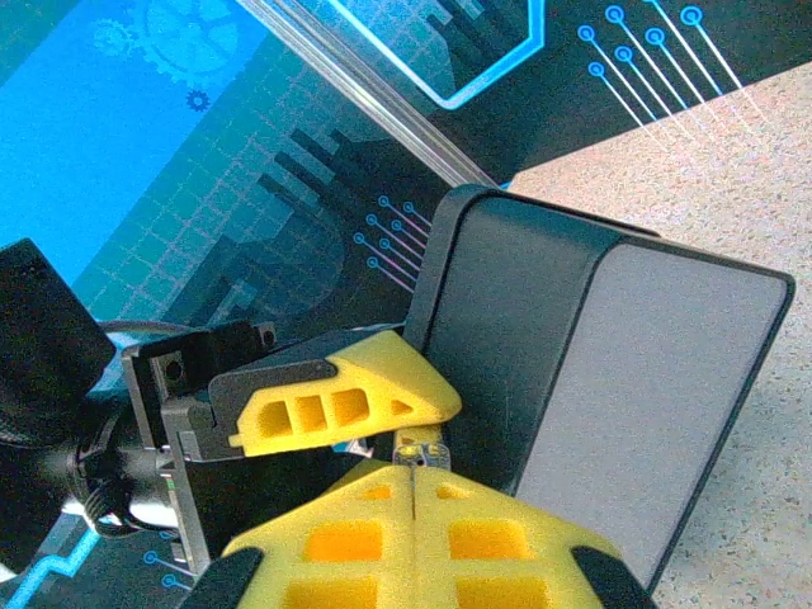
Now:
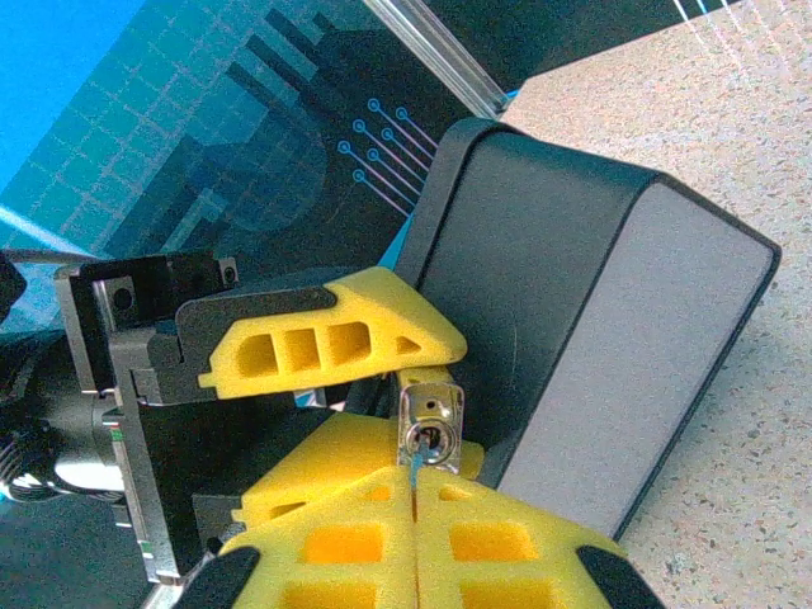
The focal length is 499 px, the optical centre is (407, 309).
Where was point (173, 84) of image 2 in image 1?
[213, 194]
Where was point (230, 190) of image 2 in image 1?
[260, 280]
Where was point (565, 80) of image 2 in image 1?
[548, 174]
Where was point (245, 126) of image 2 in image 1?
[273, 225]
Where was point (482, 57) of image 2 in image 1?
[476, 157]
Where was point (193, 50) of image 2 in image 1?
[230, 165]
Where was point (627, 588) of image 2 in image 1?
on the gripper
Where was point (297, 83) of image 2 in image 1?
[317, 187]
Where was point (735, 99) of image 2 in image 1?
[682, 190]
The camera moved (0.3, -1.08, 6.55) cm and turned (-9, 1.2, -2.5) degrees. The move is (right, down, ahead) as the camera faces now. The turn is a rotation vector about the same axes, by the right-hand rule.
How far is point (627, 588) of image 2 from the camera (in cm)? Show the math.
In image 1: it moves with the camera, so can't triangulate
Depth by eye ≈ 5.4 cm
